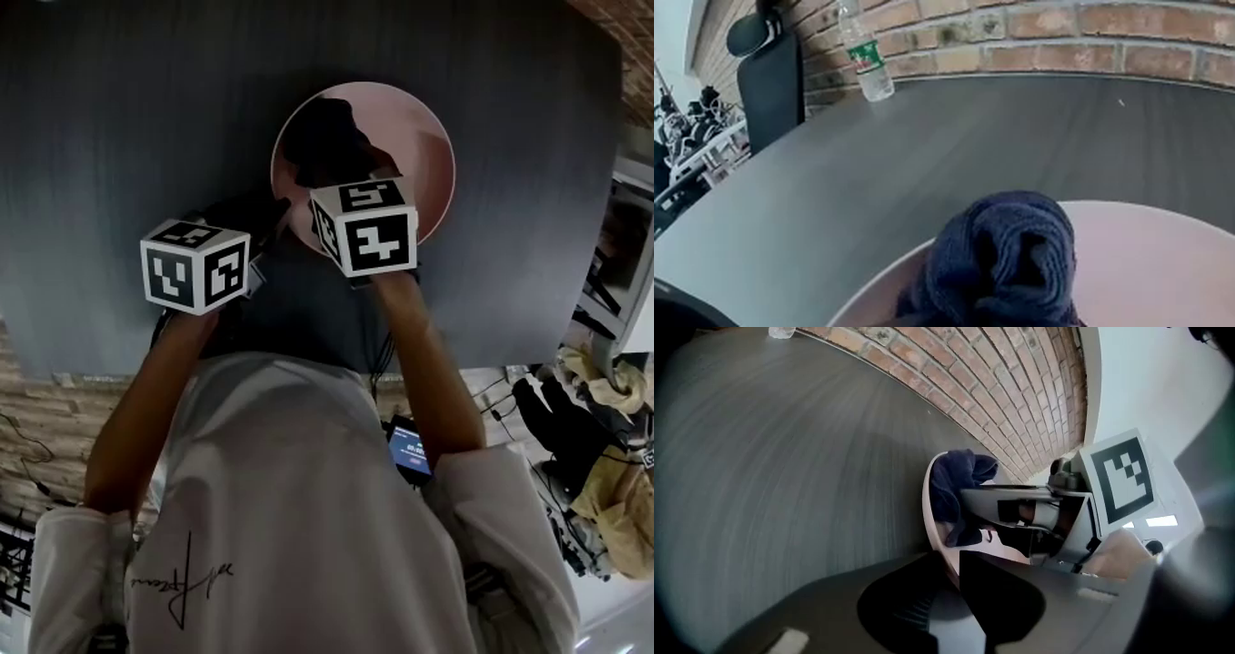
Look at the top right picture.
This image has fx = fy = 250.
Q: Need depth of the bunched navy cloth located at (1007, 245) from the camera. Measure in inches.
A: roughly 4.0 inches
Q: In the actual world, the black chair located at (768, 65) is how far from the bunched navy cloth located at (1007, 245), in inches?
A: roughly 36.8 inches
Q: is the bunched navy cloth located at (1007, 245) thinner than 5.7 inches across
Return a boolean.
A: true
